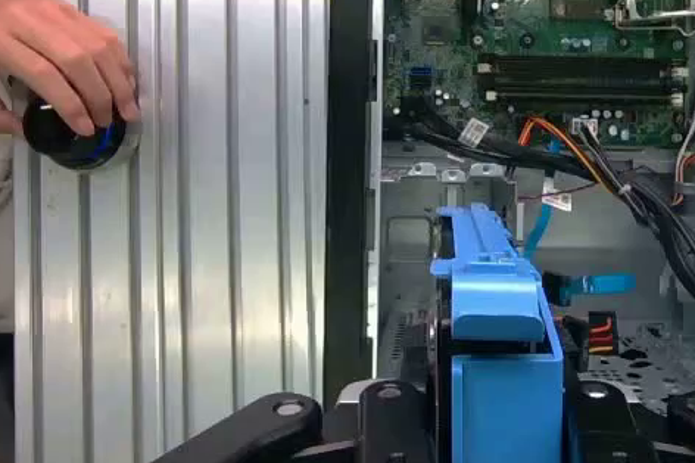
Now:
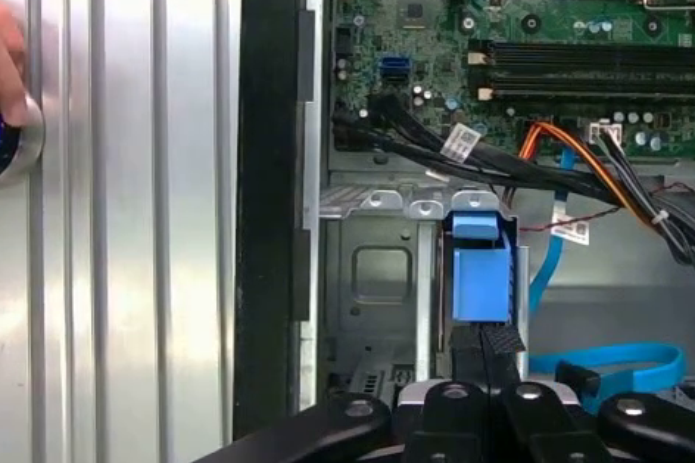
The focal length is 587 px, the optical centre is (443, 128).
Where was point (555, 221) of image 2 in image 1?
[545, 193]
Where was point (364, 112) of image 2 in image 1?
[397, 110]
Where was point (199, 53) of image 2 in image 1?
[263, 63]
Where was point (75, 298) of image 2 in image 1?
[165, 258]
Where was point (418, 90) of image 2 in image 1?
[439, 93]
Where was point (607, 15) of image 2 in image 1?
[587, 33]
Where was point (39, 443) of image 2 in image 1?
[137, 372]
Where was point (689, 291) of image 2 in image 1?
[650, 252]
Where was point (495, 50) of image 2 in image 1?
[499, 62]
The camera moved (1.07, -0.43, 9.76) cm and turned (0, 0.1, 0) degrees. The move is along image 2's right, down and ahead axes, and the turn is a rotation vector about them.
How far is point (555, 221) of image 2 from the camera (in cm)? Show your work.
Match in image 1: (545, 193)
Lens distortion: small
With the camera's turn undone = (545, 193) rotated by (0, -0.1, 0) degrees = (544, 193)
Parallax in y = 193 - 221 = -28 px
Pixels from centre = 193 - 128 = 65 px
Depth = (focal length · move down - pixels from centre · move ahead) / parallax = (587 · (-0.43) - 65 · 9.76) / (-28) = (-252.41 - 634.4) / (-28) = -886.81 / (-28) = 31.7 cm
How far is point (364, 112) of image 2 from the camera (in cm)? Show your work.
Match in image 1: (397, 110)
Lens distortion: small
With the camera's turn undone = (397, 110) rotated by (0, -0.1, 0) degrees = (396, 110)
Parallax in x = 396 - 364 = 32 px
Pixels from centre = 396 - 443 = -47 px
Depth = (focal length · move right - pixels from centre · move ahead) / parallax = (587 · 1.07 - (-47) · 9.76) / 32 = (628.09 - (-458.72)) / 32 = 1086.81 / 32 = 34.0 cm
